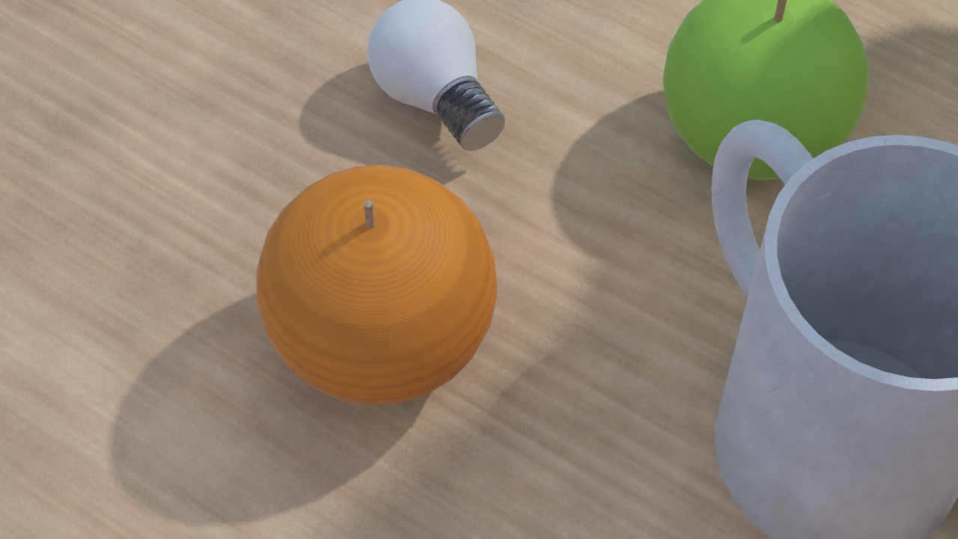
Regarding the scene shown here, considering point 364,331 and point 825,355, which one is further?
point 364,331

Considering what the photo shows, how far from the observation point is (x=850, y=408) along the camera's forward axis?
402 millimetres

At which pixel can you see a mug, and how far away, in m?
(869, 299), 0.485 m

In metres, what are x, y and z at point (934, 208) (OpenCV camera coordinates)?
(0.118, -0.016, 0.440)

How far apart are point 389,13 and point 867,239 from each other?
0.559ft

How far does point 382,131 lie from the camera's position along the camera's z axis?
552 mm

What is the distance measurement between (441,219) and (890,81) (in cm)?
18.2

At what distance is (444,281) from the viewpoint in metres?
0.458

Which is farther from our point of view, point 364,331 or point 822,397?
point 364,331

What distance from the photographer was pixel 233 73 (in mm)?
564

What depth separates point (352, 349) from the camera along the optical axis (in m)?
0.456

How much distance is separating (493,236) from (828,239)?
11.6 centimetres

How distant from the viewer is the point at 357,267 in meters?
0.453

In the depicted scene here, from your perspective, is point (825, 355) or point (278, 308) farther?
point (278, 308)

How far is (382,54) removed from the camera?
534 millimetres

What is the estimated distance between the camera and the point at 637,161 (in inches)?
21.47

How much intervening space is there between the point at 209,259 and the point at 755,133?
179 millimetres

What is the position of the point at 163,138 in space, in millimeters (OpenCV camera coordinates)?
(-102, -42, 551)
